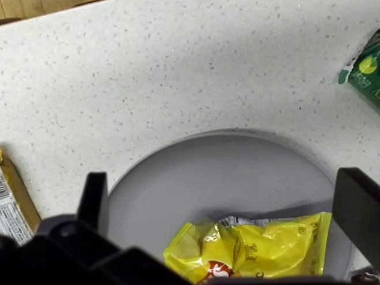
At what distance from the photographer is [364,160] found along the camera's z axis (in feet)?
1.40

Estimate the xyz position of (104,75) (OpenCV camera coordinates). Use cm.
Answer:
(-8.0, -6.3, 38.5)

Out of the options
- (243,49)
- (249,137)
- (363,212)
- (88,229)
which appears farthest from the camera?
(249,137)

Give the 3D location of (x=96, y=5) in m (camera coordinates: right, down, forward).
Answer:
(-0.082, -0.120, 0.362)

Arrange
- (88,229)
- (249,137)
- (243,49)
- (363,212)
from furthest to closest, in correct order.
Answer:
(249,137)
(243,49)
(363,212)
(88,229)

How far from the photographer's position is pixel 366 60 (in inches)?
14.53

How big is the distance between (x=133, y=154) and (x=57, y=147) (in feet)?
0.25

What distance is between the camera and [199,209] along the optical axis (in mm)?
438

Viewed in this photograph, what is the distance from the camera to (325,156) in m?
0.42

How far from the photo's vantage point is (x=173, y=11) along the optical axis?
0.37 metres

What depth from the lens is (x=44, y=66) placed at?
0.38m

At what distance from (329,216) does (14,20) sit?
110.8 centimetres

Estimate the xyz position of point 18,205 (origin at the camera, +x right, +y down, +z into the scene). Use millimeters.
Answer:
(-171, 64, 407)

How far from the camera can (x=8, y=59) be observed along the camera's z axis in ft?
1.23

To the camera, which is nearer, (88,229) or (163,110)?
(88,229)

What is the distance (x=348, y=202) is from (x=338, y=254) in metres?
0.33

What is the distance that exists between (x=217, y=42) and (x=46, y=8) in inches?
38.05

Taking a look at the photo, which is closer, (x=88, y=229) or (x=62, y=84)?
(x=88, y=229)

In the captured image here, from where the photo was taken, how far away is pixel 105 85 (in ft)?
1.28

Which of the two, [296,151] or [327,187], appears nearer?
[296,151]

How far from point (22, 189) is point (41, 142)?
0.06m

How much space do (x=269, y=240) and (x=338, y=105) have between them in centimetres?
14.0

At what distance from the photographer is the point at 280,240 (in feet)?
1.29
